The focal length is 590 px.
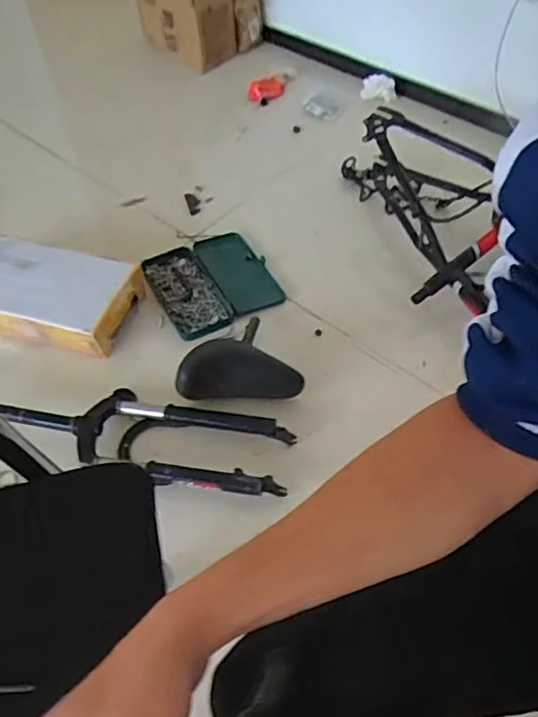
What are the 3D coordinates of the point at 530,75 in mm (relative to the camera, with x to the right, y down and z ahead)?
(622, -665, 1505)

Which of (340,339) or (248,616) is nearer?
(248,616)

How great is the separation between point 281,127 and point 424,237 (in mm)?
601

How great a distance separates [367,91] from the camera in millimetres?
1710

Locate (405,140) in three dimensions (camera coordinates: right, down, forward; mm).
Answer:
(281, -445, 1288)

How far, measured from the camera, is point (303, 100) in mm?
1655

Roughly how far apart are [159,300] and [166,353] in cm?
15.3

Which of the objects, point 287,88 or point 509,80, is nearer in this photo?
point 509,80

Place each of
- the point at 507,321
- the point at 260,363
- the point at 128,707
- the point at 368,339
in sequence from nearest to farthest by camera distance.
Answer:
the point at 128,707
the point at 507,321
the point at 260,363
the point at 368,339

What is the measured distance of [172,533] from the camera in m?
0.93

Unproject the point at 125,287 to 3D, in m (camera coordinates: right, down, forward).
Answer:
(-0.285, -0.138, 1.208)

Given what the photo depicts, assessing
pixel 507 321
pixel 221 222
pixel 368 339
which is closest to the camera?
pixel 507 321

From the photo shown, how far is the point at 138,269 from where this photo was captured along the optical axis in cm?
123.8

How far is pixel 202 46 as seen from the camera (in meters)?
1.88

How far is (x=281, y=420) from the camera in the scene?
3.444ft

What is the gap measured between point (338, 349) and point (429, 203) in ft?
1.62

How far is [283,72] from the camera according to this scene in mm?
1852

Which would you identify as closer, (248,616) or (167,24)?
(248,616)

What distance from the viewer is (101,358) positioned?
1.18 meters

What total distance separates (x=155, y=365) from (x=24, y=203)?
2.571ft

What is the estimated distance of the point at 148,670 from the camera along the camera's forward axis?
27.2 centimetres

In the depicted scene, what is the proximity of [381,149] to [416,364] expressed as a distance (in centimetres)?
51.0

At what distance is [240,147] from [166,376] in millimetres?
705
